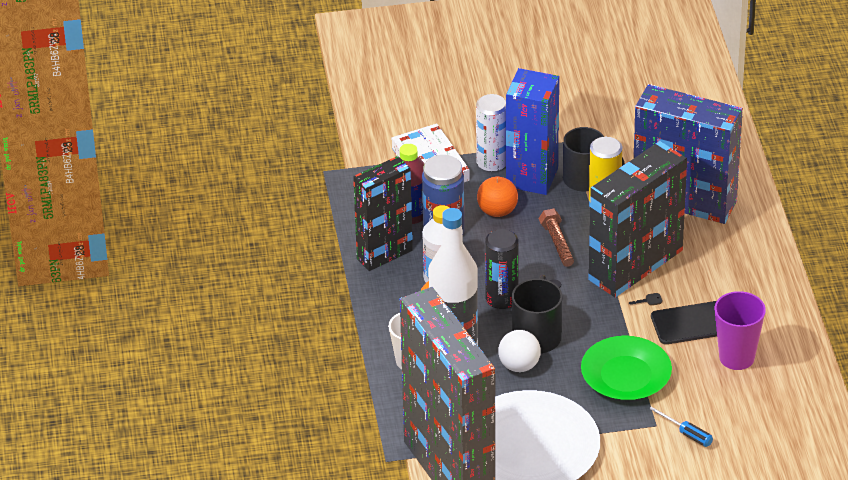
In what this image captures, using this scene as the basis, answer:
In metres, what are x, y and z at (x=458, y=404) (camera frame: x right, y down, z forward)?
(0.051, 0.241, 4.859)

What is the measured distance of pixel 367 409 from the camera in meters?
6.439

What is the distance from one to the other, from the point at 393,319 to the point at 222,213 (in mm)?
1675

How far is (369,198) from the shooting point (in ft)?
17.488

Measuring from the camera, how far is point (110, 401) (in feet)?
21.216

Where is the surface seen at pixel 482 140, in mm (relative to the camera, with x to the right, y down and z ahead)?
(98, -167, 5566)

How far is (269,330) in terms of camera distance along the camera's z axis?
660.5cm

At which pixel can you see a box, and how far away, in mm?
[532,130], 5478 mm

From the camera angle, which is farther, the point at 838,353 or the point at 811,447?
the point at 838,353

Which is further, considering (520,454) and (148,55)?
(148,55)

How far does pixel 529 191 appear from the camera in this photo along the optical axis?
5572mm

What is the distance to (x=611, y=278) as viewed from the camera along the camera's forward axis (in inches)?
210.98

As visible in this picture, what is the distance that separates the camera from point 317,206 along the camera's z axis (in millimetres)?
6874

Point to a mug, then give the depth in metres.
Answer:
[538,311], 5.331 metres

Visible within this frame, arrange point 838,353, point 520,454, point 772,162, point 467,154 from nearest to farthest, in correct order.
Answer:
point 520,454 < point 467,154 < point 838,353 < point 772,162

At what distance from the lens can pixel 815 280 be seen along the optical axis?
668.5cm

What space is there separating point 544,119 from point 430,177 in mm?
221

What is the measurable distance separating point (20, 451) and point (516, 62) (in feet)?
4.270

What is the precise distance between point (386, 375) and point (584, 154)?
0.548 meters
